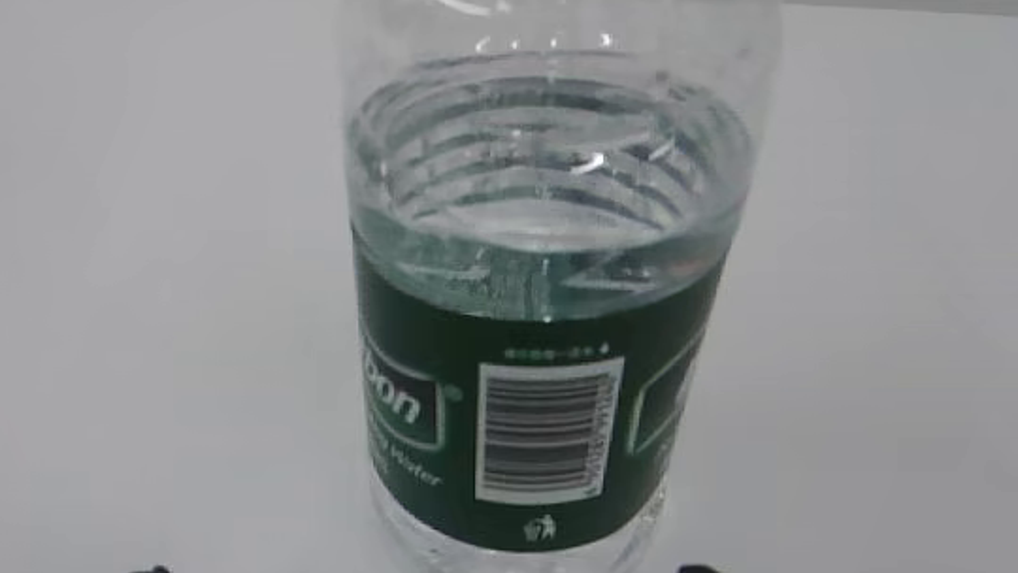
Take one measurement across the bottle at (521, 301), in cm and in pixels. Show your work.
Physical size ~ 5.5 cm
Edges: (357, 301), (713, 301)
Size in pixels = 713 - 357 = 356 px
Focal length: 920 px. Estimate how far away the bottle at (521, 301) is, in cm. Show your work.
Depth = focal length * physical size / size in pixels = 920 * 5.5 / 356 = 14.2 cm
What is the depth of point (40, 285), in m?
0.27
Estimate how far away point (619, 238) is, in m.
0.13
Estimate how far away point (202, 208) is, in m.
0.29
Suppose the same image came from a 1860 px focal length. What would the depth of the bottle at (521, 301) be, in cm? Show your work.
Depth = focal length * physical size / size in pixels = 1860 * 5.5 / 356 = 28.7 cm
